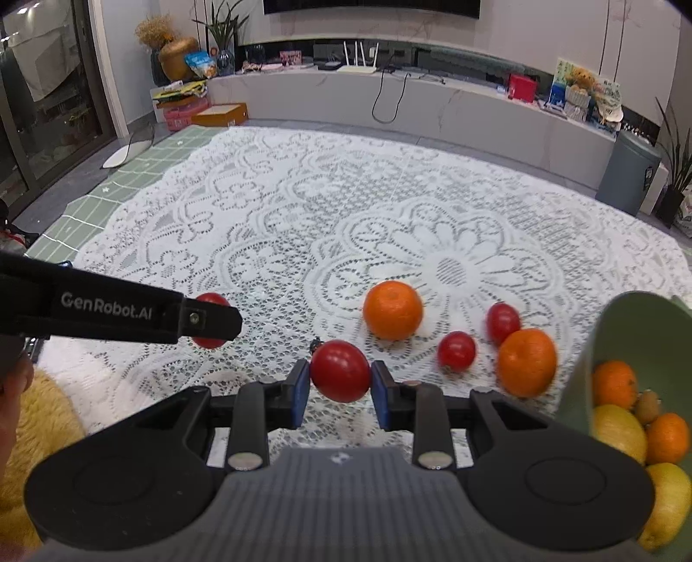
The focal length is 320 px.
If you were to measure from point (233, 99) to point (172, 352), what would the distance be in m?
2.058

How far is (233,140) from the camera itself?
528 mm

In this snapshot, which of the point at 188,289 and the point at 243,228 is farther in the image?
the point at 243,228

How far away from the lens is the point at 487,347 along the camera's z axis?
23.5 cm

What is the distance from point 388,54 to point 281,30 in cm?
72.8

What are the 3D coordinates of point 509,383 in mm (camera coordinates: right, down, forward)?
(115, 63, 195)

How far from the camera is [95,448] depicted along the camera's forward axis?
0.156 ft

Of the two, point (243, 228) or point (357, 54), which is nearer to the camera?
point (243, 228)

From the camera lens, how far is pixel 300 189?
0.391 meters

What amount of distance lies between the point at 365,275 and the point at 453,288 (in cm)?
8.0

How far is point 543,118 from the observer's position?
1.177m

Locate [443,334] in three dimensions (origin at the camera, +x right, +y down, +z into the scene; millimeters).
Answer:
(80, 34, 244)

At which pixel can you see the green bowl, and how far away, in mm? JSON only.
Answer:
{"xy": [582, 381], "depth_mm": 130}

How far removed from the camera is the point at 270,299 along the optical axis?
272mm

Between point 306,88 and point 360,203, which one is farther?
point 306,88

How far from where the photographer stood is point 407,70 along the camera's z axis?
1460 millimetres

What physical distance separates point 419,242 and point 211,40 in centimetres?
236.7

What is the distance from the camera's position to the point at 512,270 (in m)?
0.291
